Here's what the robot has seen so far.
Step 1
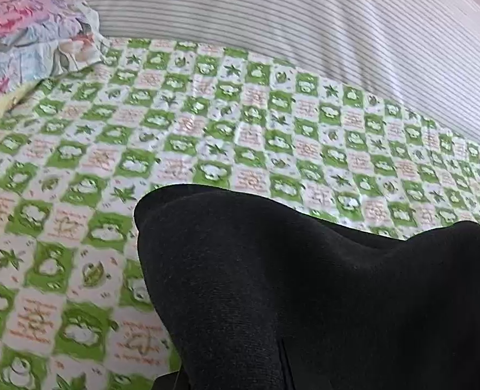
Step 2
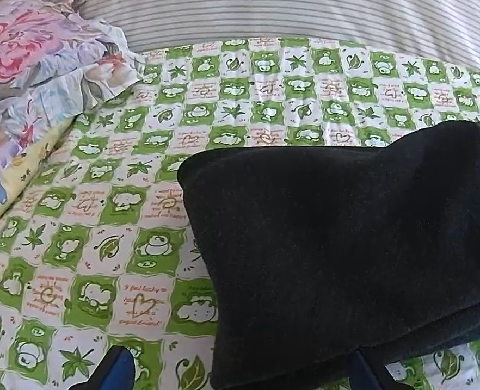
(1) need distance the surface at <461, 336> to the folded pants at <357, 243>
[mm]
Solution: About 105 mm, straight-line.
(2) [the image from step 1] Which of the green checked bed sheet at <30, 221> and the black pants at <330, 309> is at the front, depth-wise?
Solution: The black pants is the nearer one.
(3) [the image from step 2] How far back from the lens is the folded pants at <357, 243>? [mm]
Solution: Looks like 156 mm.
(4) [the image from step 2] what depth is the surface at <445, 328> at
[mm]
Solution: Its depth is about 139 mm.
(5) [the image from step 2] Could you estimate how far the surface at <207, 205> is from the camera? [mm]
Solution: I'd say 184 mm.
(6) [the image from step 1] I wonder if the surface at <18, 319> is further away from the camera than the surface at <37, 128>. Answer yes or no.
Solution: No
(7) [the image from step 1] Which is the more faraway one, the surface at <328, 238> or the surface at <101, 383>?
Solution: The surface at <101, 383> lies farther out.
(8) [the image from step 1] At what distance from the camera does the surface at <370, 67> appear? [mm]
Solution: Approximately 544 mm.
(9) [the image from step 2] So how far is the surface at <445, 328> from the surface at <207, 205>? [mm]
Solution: They're about 145 mm apart.
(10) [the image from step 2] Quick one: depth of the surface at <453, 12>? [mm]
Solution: Maybe 383 mm.
